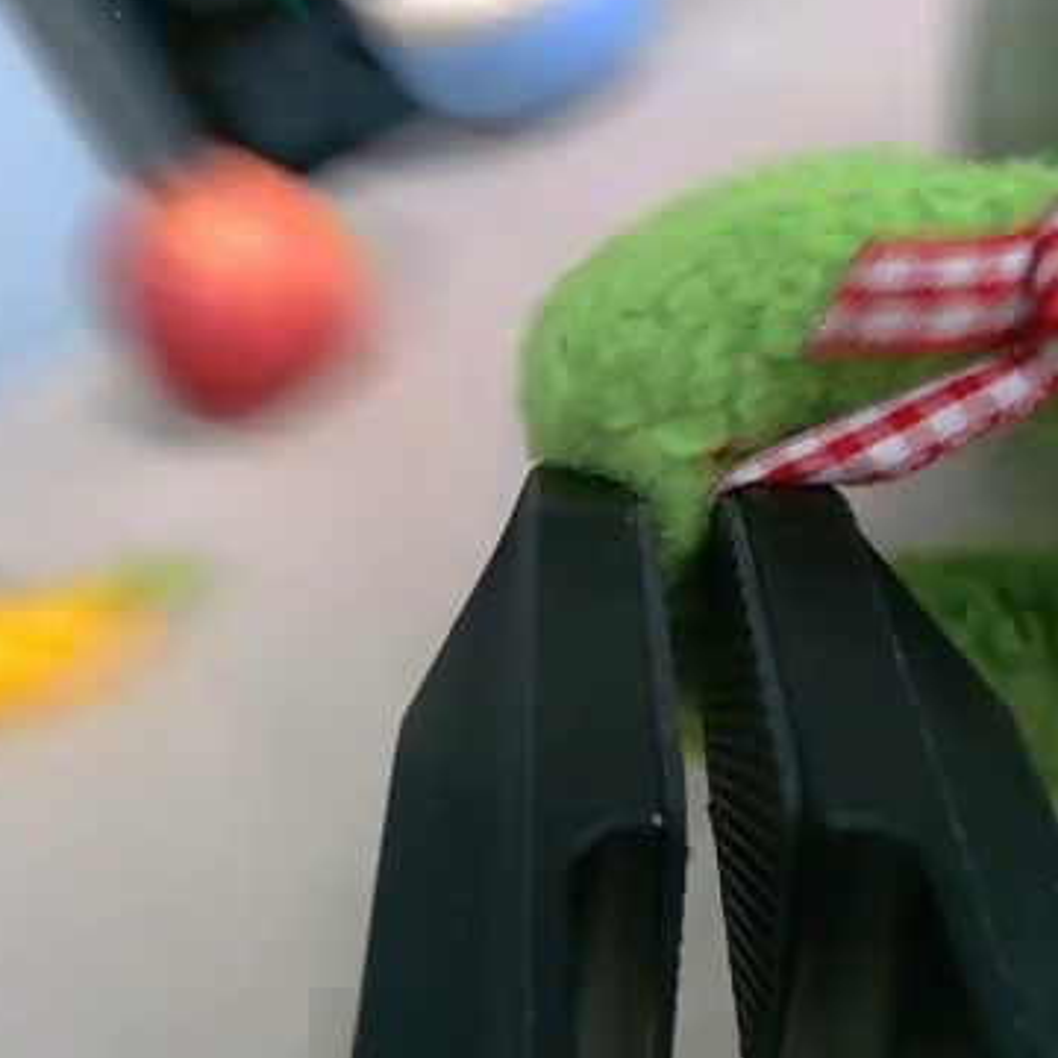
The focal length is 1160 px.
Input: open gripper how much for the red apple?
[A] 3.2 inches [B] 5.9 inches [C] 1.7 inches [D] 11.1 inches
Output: [A] 3.2 inches
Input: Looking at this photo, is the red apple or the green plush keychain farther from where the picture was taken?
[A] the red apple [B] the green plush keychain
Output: [A] the red apple
